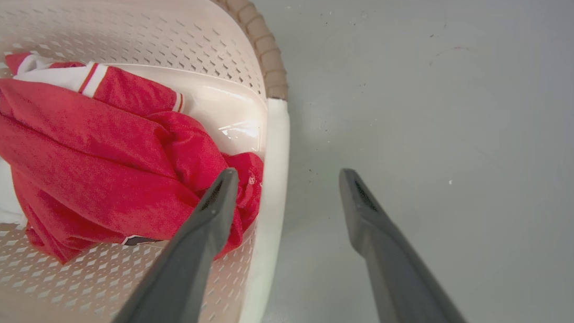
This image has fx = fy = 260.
Tell me how far into the scene the spot at pixel 166,59 sits, measured from the camera.
A. 55.9 cm
B. 81.8 cm
C. 26.1 cm
D. 38.2 cm
Answer:
C.
Please report the distance between the lens and the spot at pixel 160,88.
A. 8.4 cm
B. 14.8 cm
C. 45.9 cm
D. 26.1 cm
Answer:
D.
How far off is the spot at pixel 430,216 from whoever took this picture?
A. 27.6 cm
B. 14.6 cm
Answer:
A.
Depth of the spot at pixel 476,57 from the viewer?
A. 42.3 cm
B. 26.5 cm
C. 67.4 cm
Answer:
B.
Distance from camera to the spot at pixel 530,24: does it exceed 50 cm?
A. No
B. Yes
Answer:
A.
please estimate depth for the spot at pixel 157,11
A. 64.0 cm
B. 35.6 cm
C. 19.8 cm
Answer:
C.
What's the z-distance of the spot at pixel 30,16 from the camera?
A. 22.6 cm
B. 43.7 cm
Answer:
A.
